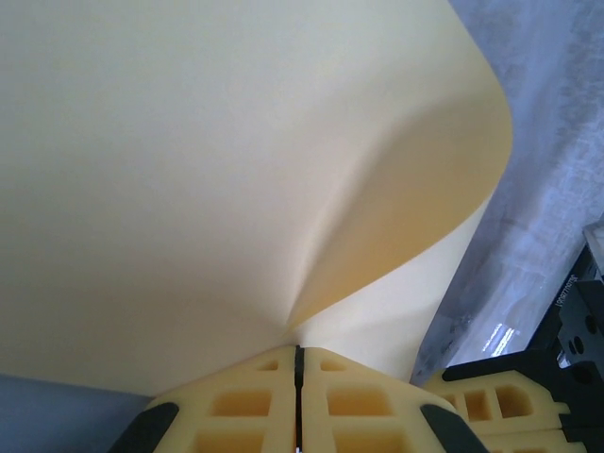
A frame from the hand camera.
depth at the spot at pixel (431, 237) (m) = 0.13
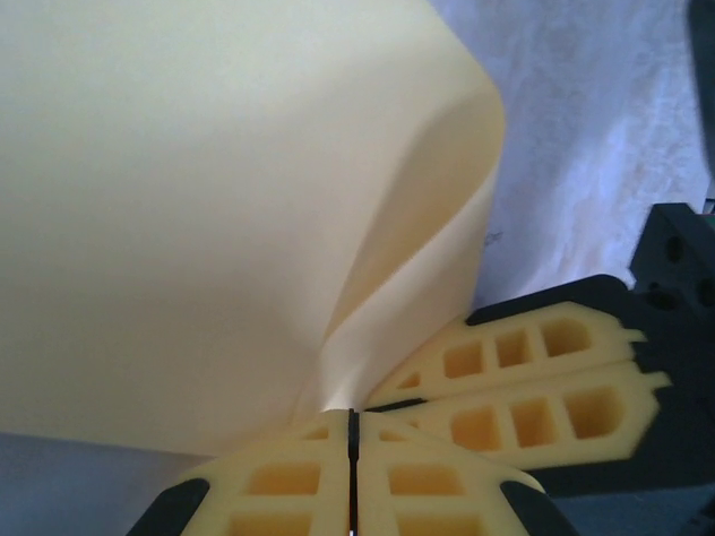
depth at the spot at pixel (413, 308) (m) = 0.12
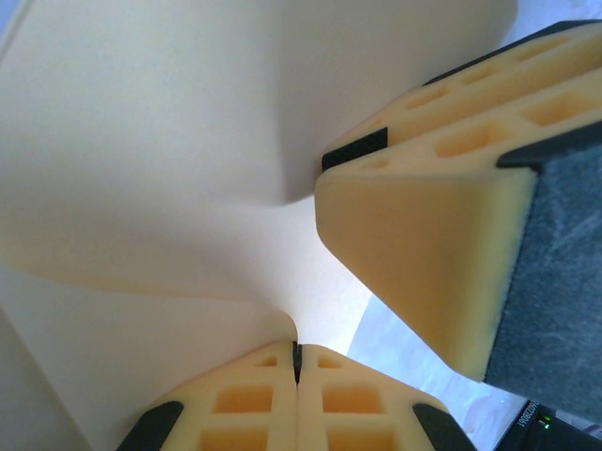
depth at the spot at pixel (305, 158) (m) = 0.08
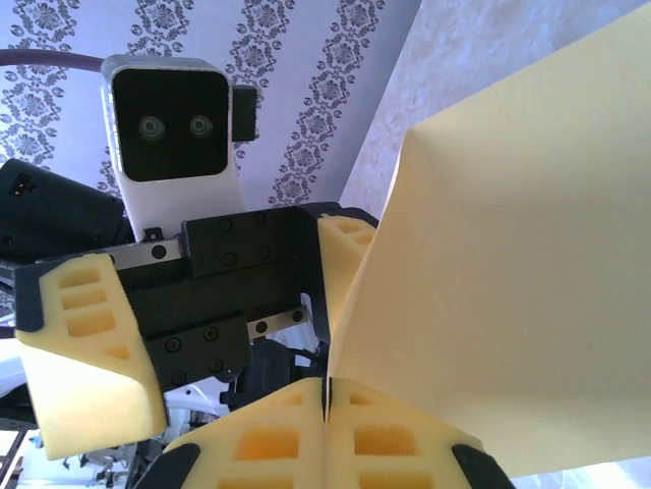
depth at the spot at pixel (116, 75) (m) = 0.14
